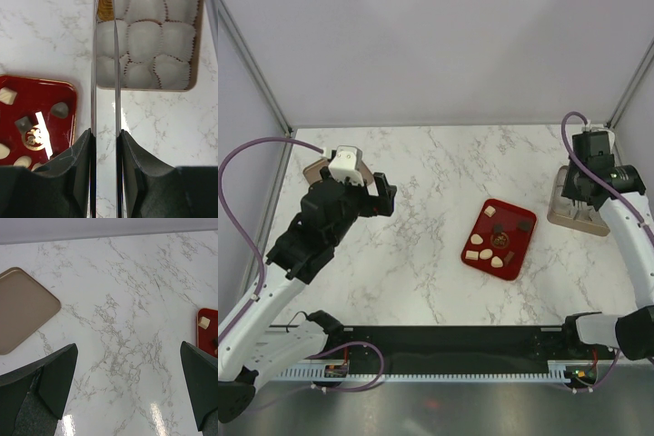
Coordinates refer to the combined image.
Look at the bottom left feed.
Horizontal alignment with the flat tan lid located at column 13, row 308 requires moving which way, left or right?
Left.
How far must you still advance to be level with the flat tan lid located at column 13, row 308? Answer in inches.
9 inches.
